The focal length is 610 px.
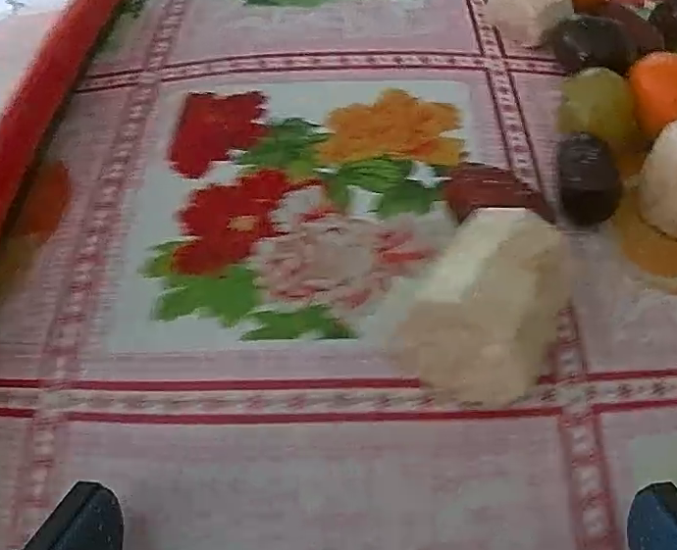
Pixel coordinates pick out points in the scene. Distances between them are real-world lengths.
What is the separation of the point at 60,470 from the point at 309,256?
3.15 inches

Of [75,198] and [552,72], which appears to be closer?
[75,198]

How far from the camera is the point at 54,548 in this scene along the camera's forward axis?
83 millimetres

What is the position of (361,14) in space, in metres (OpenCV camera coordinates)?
(0.008, -0.101, 0.219)

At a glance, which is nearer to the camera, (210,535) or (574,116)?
(210,535)

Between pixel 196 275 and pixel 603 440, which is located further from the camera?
pixel 196 275

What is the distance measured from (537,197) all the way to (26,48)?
0.211 metres

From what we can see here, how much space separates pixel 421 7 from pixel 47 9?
6.65 inches

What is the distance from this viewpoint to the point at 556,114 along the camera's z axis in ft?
0.605

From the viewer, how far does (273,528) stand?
0.114 meters

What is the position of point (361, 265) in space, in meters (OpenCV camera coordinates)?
(0.006, -0.002, 0.151)

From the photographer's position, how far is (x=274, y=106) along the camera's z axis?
0.188 metres

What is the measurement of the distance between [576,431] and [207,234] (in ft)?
0.342

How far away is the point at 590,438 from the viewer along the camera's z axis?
0.122m

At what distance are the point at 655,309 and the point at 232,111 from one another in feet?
0.456

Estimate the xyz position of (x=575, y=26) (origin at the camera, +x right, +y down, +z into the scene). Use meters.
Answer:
(0.078, -0.085, 0.181)

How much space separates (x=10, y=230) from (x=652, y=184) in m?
0.187

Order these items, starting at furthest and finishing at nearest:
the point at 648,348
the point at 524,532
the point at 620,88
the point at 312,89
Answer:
the point at 312,89, the point at 620,88, the point at 648,348, the point at 524,532

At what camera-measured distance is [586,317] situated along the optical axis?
140 mm

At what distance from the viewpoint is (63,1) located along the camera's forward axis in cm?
23.8

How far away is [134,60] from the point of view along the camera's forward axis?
0.209 meters

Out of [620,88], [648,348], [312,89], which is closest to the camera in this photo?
[648,348]

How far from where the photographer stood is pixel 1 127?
14.5 centimetres
